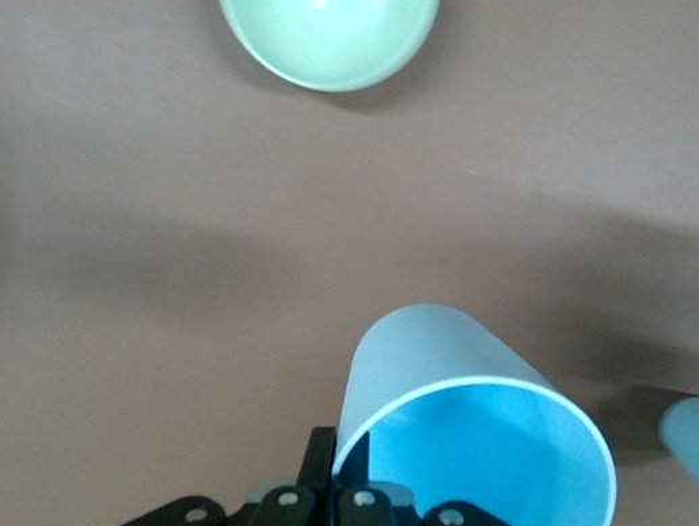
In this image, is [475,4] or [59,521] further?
[59,521]

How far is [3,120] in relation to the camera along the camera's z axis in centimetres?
39.8

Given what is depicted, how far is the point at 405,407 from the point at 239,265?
233 mm

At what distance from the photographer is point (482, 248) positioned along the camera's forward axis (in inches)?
16.42

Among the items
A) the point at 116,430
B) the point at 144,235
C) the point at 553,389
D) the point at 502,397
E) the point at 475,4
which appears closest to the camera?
the point at 553,389

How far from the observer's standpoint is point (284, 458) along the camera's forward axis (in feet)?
1.48

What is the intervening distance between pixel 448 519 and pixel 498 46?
1.194ft

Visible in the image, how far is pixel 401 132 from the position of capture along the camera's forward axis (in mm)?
400

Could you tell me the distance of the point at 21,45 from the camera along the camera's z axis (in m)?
0.39

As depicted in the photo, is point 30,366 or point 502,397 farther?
point 30,366

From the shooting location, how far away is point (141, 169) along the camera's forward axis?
40.5 centimetres

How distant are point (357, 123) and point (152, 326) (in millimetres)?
229

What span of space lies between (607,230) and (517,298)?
0.294ft

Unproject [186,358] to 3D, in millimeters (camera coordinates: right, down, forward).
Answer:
(-133, 78, 434)

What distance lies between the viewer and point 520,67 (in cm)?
39.1

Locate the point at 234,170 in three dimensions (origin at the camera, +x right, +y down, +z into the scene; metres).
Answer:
(-0.087, -0.070, 0.405)

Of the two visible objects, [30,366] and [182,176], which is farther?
[30,366]

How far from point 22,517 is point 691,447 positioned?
0.57 metres

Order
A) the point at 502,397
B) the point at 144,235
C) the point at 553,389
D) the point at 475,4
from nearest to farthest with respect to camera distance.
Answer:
1. the point at 553,389
2. the point at 502,397
3. the point at 475,4
4. the point at 144,235

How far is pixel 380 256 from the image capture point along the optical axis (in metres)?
0.42

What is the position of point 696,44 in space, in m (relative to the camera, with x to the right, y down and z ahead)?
(0.262, -0.165, 0.388)

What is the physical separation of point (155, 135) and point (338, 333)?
207 millimetres

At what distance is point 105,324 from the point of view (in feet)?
1.40
